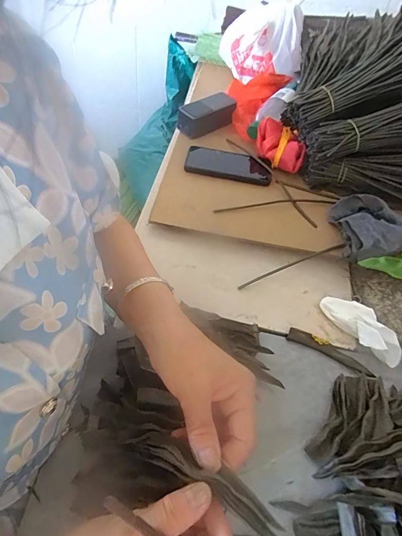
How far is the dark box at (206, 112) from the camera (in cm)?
69.5
